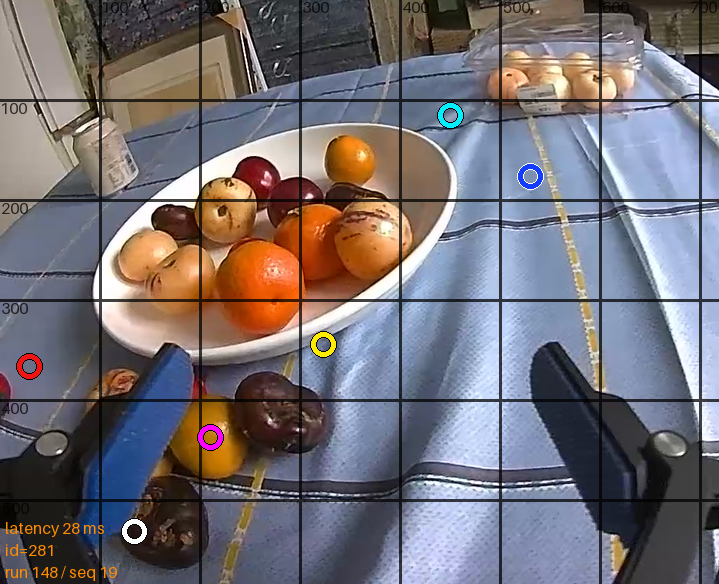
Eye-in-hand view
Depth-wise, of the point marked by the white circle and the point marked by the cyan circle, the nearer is the point marked by the white circle.
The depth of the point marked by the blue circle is 31.3 cm.
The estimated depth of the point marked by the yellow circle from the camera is 24.5 cm.
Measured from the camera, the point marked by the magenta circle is 18.3 cm away.
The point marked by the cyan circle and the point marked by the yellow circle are 28.9 cm apart.
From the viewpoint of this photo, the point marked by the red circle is 28.8 cm away.
